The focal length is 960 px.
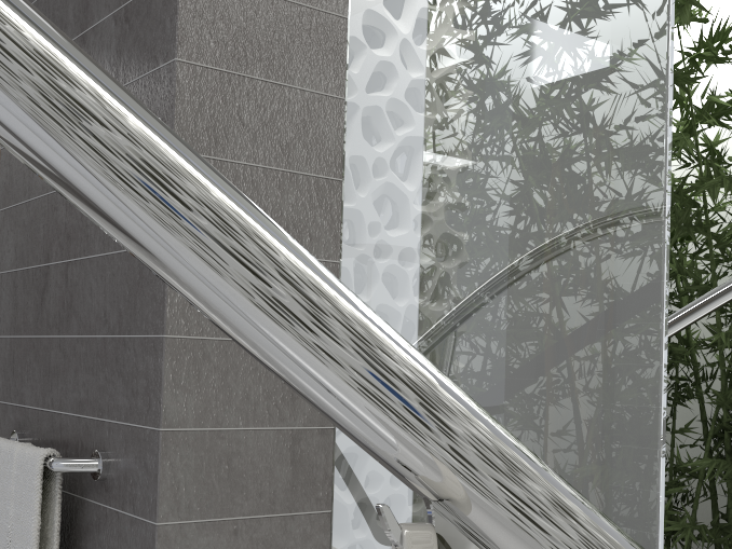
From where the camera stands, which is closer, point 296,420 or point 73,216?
point 296,420

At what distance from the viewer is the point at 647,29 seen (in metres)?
2.10

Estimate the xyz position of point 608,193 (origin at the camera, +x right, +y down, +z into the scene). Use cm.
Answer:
(49, -16, 199)

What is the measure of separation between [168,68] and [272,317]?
1.02 m

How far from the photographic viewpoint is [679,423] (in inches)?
211

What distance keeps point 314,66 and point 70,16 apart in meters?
0.51

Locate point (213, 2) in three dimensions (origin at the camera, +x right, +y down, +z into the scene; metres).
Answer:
(-0.23, -0.40, 1.43)

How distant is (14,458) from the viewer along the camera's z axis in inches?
61.1

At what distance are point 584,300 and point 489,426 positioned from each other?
1.47m

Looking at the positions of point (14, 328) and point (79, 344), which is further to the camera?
point (14, 328)

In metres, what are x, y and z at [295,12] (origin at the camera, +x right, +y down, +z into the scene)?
(-0.11, -0.41, 1.52)

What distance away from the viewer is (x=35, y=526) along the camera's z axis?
4.78 ft

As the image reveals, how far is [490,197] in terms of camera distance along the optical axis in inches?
70.0

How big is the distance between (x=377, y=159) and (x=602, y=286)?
617 mm

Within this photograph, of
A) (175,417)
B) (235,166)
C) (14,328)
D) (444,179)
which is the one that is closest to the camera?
(175,417)

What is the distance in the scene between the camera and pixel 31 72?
421 mm

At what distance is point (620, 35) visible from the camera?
2.04 meters

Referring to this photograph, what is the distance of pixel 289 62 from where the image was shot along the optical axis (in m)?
1.51

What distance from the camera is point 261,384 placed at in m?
1.44

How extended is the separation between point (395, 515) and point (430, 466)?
45.1 inches

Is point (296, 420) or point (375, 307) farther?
point (375, 307)

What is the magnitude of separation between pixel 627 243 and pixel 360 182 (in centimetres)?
71

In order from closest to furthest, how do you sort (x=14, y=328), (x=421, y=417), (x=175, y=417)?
(x=421, y=417) < (x=175, y=417) < (x=14, y=328)
